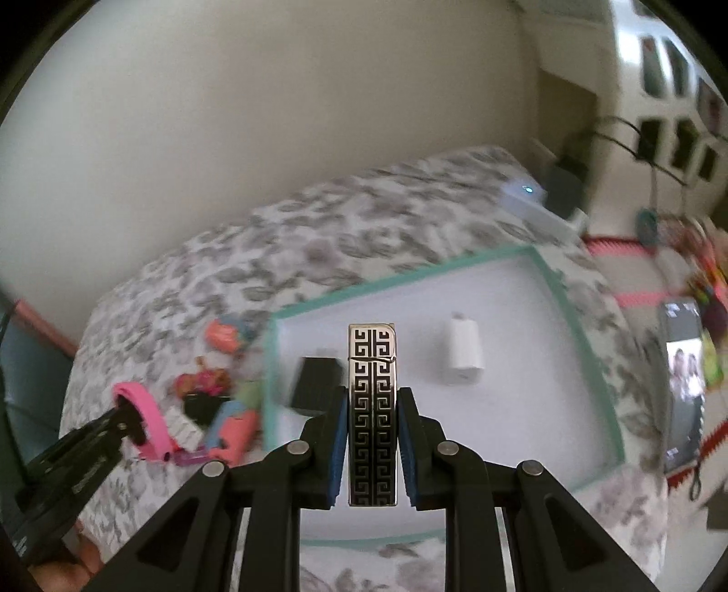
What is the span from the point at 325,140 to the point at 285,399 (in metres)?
0.442

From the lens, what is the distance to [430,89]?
0.355 m

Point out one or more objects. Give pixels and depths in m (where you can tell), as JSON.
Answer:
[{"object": "tray", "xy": [409, 275], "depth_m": 0.273}, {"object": "patterned black-and-silver lighter", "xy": [372, 409], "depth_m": 0.109}, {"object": "phone", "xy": [684, 383]}]

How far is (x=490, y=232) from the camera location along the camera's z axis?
0.308 m

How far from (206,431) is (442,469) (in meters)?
0.280

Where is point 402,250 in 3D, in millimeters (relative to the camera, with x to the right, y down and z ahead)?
(40, -85, 328)

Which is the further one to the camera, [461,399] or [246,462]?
[246,462]

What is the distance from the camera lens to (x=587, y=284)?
0.239m

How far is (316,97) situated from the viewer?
362mm

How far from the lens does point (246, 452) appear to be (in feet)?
0.821

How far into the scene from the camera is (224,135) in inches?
15.39

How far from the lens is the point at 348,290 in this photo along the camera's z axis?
28.0cm

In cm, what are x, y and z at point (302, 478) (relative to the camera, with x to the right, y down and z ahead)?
(-1.9, 4.4, 6.9)

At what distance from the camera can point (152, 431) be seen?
12.9 cm

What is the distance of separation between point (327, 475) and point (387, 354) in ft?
0.190

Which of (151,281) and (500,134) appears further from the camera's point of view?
(151,281)

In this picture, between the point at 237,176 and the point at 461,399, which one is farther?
the point at 237,176

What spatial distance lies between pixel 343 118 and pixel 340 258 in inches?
11.19
